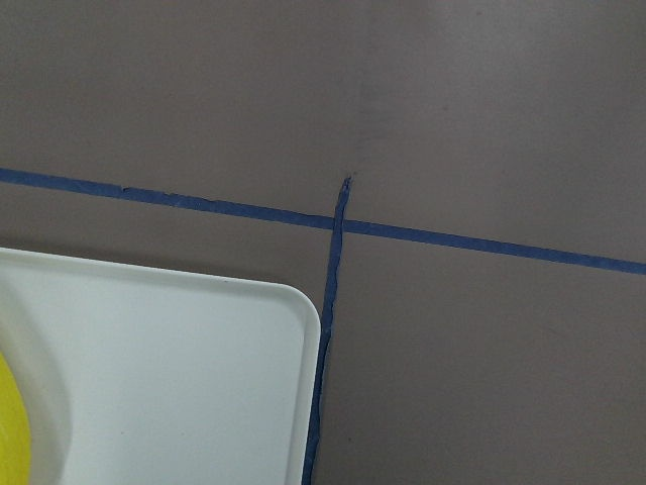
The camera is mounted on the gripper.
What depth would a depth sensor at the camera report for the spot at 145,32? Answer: 366 mm.
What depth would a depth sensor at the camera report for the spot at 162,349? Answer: 347 mm.
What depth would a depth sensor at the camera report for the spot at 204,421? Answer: 347 mm.
